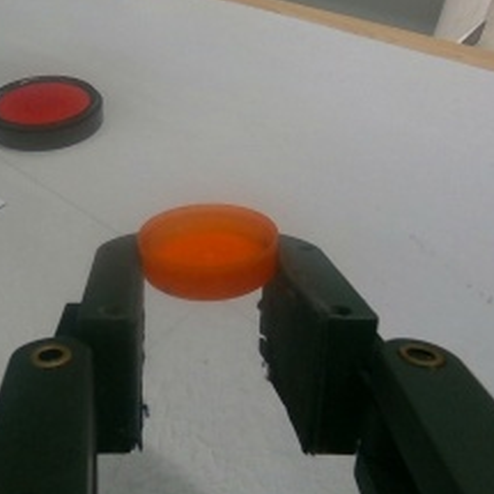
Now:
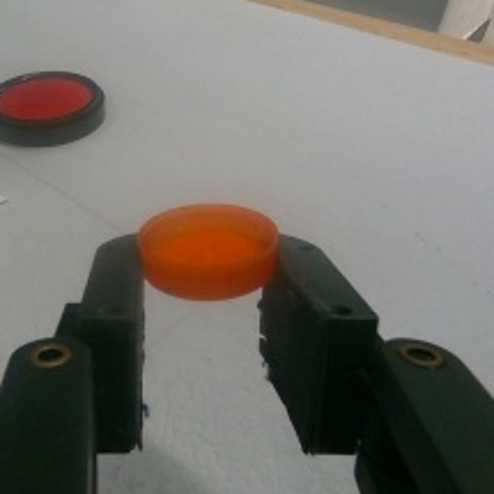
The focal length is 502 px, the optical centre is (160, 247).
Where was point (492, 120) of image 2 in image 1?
[487, 123]
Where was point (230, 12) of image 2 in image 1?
[227, 16]
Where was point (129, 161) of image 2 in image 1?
[127, 165]
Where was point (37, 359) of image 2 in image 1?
on the gripper
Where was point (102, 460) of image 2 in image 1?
[102, 460]
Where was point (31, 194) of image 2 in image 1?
[29, 197]
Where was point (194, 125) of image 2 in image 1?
[191, 128]
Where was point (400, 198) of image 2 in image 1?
[396, 201]
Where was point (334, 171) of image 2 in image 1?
[330, 174]
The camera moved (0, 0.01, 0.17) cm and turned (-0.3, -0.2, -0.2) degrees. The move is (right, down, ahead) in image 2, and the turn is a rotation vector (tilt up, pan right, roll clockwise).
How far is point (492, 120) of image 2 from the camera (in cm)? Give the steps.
Same point in image 1: (487, 123)
Lens distortion: small
Without the rotation = (487, 123) rotated by (0.3, 0.2, 0.2) degrees = (490, 121)
Parallax in x = 490 − 492 = -2 px, too small to triangulate
Depth by eye ≈ 28.9 cm
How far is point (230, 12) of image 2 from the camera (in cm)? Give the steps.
Same point in image 1: (227, 16)
Lens distortion: small
Without the rotation = (227, 16) rotated by (0.3, 0.2, 0.2) degrees = (230, 13)
Parallax in y = 13 − 12 = 1 px, too small to triangulate
Depth by eye ≈ 42.6 cm
